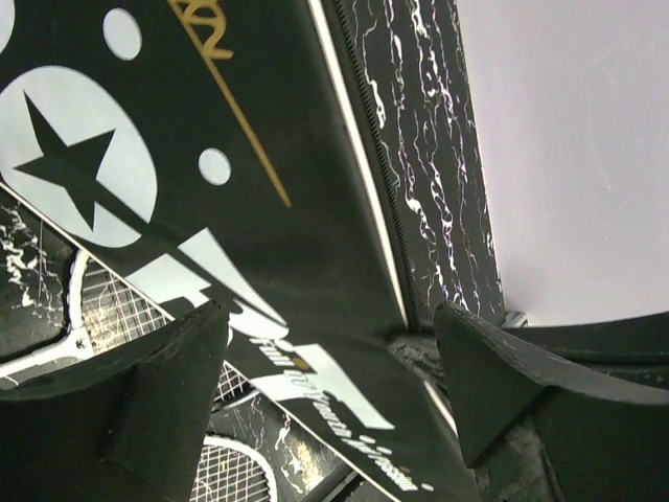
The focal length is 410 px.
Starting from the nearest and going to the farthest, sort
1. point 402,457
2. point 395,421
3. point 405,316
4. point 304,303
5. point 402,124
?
point 405,316
point 304,303
point 395,421
point 402,457
point 402,124

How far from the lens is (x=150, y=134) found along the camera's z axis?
6.71 inches

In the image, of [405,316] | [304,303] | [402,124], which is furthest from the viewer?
[402,124]

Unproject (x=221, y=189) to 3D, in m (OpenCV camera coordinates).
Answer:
(-0.050, -0.028, 0.176)

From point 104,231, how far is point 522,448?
23.2cm

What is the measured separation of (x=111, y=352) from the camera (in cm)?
9.1

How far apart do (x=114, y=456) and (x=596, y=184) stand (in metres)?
0.680

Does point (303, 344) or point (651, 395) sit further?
point (303, 344)

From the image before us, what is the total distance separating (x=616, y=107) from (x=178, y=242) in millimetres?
594

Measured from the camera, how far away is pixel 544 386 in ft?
0.248

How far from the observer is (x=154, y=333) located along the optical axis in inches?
4.06

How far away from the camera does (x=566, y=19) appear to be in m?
0.543

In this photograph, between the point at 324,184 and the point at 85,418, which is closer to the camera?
the point at 85,418

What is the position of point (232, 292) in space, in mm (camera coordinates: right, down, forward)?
(-57, 21, 226)

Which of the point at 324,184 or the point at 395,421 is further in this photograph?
the point at 395,421

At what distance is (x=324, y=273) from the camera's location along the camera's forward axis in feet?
0.614

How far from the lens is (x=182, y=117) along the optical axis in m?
0.159

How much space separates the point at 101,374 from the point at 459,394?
96 millimetres

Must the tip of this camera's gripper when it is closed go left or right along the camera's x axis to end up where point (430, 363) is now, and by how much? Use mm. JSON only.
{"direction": "right", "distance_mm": 45}

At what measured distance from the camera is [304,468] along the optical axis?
407mm

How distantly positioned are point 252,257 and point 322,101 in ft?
0.301

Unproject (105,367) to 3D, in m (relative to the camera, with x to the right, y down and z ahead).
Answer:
(-0.046, 0.022, 0.080)

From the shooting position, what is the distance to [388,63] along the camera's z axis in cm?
47.1

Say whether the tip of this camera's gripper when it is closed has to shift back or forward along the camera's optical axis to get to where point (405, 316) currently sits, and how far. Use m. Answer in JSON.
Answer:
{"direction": "forward", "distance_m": 0.038}

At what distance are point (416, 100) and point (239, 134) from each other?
1.335 feet

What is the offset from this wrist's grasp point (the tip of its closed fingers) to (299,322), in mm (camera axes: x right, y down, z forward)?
(-18, 17, 72)

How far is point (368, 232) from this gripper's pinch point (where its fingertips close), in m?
0.034
